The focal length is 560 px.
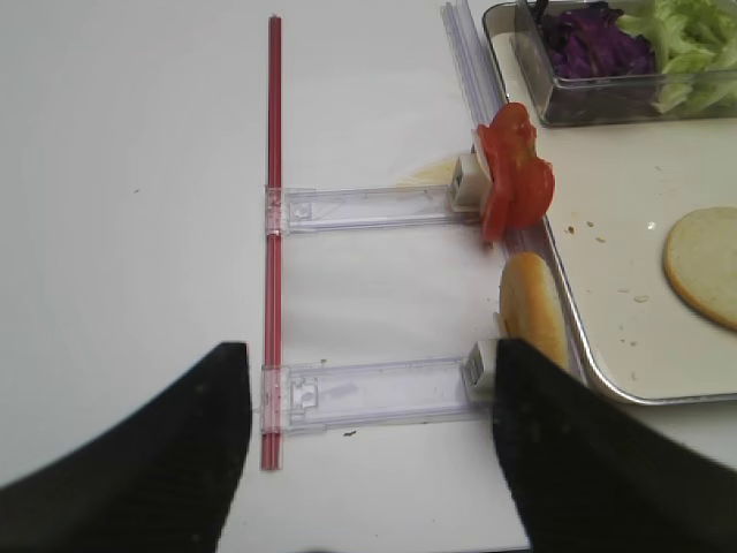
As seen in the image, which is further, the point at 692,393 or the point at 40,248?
the point at 40,248

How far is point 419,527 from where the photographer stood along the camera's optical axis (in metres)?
0.297

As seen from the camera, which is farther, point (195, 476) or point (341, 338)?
point (341, 338)

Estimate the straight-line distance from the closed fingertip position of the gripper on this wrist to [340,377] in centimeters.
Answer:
22.5

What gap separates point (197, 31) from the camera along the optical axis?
0.515m

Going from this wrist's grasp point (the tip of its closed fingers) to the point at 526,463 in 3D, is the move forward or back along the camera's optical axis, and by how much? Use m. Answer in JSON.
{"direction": "back", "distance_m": 0.021}

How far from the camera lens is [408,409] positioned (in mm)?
330

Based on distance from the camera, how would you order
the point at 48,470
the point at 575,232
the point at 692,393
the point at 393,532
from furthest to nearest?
the point at 575,232 > the point at 692,393 > the point at 393,532 > the point at 48,470

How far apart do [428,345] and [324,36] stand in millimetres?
312

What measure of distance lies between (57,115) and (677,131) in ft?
1.626

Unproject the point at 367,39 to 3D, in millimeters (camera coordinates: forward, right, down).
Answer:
(515, -2, -191)

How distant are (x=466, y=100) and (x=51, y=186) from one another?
0.328 metres

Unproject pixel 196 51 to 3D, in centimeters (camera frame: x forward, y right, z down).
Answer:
(50.0, -15.3, -17.5)

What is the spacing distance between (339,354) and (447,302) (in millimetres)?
79

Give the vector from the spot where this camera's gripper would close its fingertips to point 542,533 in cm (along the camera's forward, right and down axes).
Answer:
(-2.7, 2.8, 1.9)

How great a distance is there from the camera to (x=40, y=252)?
1.258ft

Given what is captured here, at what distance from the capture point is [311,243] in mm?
391

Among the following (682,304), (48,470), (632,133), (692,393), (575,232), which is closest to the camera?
(48,470)

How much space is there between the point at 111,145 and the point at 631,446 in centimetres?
44.5

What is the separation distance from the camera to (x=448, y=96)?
1.560ft

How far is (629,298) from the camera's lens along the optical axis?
0.371 metres

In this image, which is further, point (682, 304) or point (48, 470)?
point (682, 304)

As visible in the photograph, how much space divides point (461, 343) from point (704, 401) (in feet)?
0.451

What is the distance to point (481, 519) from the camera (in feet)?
0.984

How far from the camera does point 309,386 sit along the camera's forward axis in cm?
33.6

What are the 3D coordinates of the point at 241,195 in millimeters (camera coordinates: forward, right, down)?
(413, -94, -40)

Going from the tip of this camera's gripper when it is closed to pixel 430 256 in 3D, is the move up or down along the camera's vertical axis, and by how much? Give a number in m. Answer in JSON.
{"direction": "up", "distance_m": 0.024}
